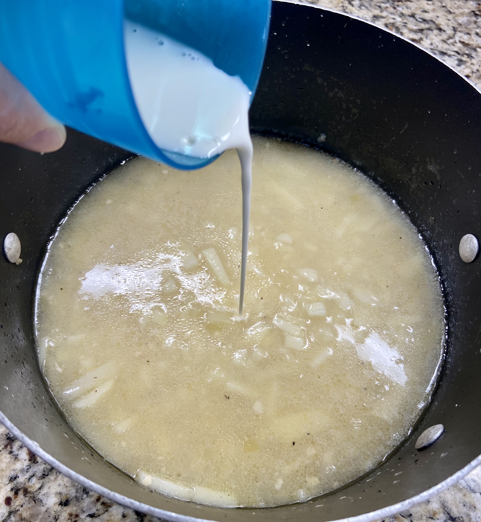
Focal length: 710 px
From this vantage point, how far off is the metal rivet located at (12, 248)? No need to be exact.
35 centimetres

